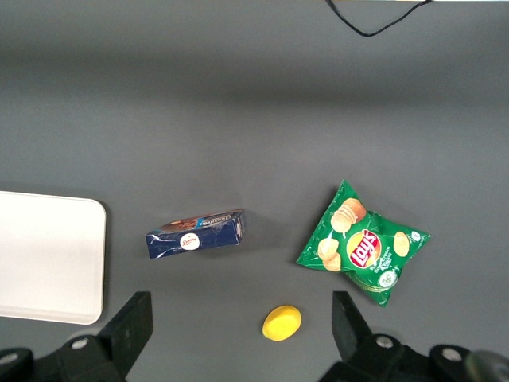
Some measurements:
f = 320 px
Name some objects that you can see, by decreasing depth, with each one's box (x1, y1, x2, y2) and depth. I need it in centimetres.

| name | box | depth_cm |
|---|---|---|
| yellow lemon | [262, 306, 301, 341] | 58.7 |
| green chip bag | [297, 181, 431, 306] | 55.2 |
| dark blue snack box | [146, 209, 245, 259] | 45.9 |

